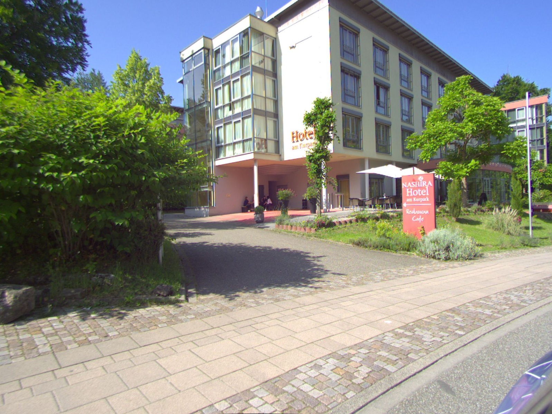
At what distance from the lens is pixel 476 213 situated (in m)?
20.2

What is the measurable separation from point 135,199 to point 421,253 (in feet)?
28.0

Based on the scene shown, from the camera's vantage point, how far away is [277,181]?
31357mm

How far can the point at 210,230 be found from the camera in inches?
555

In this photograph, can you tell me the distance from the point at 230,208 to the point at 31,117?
2290 cm

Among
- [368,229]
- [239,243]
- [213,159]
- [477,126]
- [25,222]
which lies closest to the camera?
[25,222]

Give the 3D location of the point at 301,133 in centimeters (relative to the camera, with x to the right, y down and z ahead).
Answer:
(175, -486, 2355)

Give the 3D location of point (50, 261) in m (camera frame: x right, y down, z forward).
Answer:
(-3.71, 0.86, 5.49)

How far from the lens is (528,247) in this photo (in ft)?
44.4

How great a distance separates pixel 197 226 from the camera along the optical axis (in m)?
16.1

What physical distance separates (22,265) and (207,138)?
2162 cm

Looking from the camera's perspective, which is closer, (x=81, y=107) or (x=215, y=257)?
(x=81, y=107)

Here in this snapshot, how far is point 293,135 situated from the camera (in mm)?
24005

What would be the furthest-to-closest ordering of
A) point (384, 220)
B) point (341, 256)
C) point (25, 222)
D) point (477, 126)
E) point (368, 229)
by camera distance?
point (477, 126), point (368, 229), point (384, 220), point (341, 256), point (25, 222)

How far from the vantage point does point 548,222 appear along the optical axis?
22638mm

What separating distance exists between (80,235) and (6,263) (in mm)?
1132

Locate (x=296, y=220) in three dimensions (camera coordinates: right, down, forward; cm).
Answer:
(102, 66, 1698)

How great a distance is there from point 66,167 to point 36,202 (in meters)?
1.37

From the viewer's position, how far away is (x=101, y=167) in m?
4.70

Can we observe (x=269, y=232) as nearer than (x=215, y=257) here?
No

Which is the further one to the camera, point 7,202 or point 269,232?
point 269,232

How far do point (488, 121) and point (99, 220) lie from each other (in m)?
21.9

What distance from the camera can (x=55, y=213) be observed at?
539cm
